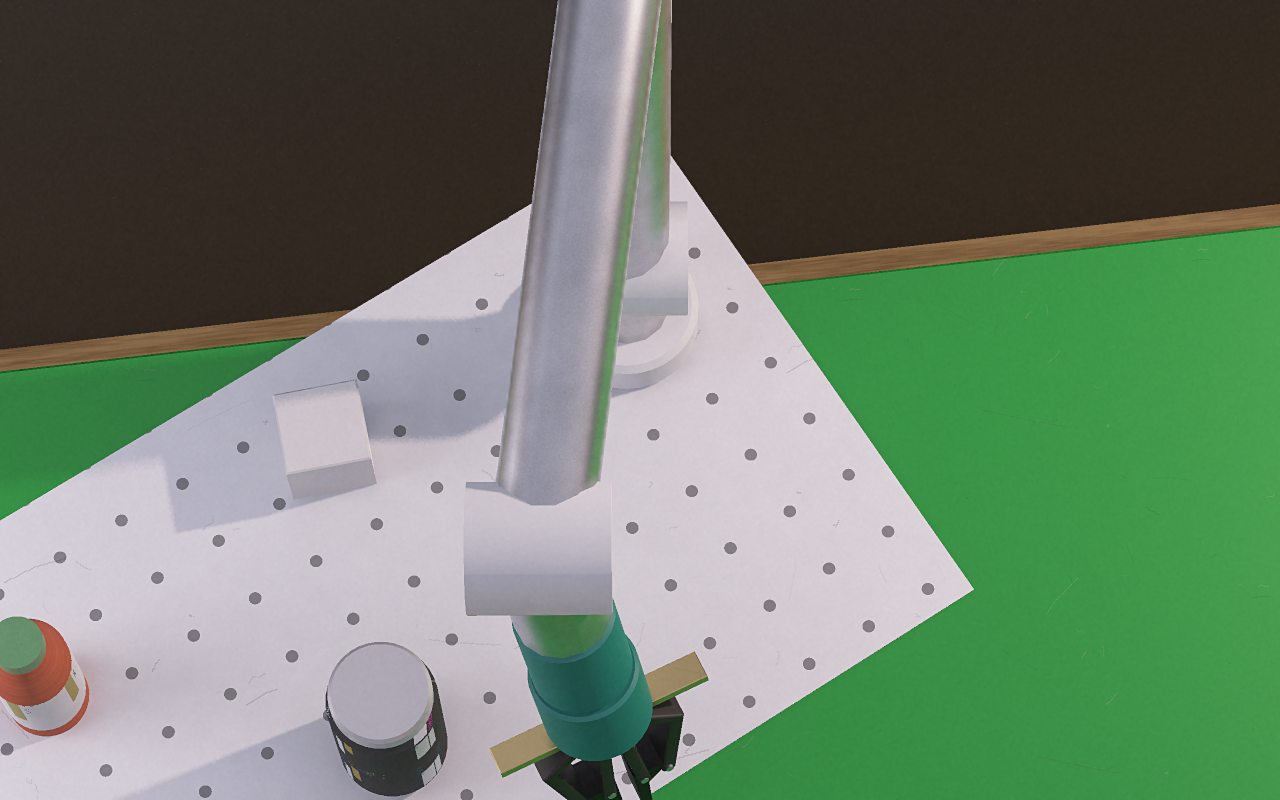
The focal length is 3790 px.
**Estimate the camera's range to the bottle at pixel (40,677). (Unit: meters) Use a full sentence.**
The bottle at pixel (40,677) lies at roughly 2.12 metres from the camera.

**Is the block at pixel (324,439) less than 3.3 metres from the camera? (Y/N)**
Y

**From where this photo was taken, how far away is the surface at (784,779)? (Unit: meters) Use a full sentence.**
The distance from the camera to the surface at (784,779) is 2.20 metres.

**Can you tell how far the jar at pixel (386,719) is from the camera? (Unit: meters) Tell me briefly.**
The depth of the jar at pixel (386,719) is 2.09 metres.

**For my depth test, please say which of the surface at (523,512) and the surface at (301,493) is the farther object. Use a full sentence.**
Out of the surface at (523,512) and the surface at (301,493), the one further from the camera is the surface at (301,493).

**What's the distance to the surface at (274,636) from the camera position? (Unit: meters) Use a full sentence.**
Relative to the camera, the surface at (274,636) sits at a depth of 2.23 metres.

